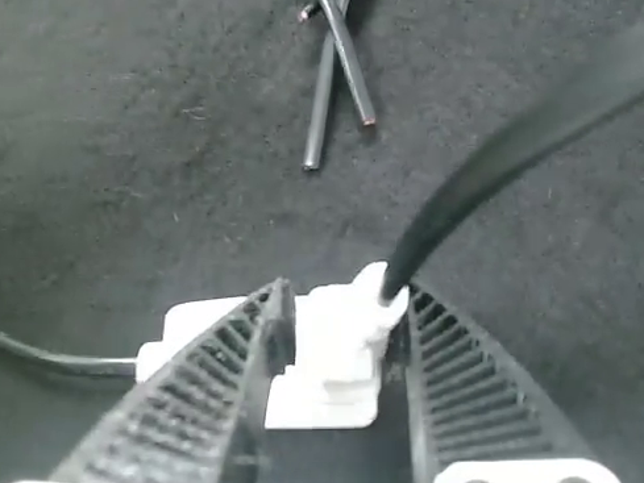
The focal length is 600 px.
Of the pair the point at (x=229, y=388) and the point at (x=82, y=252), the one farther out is the point at (x=82, y=252).
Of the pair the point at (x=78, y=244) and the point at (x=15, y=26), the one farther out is the point at (x=15, y=26).
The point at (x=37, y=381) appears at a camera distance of 16.0 cm.
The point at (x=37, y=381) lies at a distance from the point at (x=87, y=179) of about 5.7 cm.
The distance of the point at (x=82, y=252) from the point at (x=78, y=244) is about 0.3 cm.
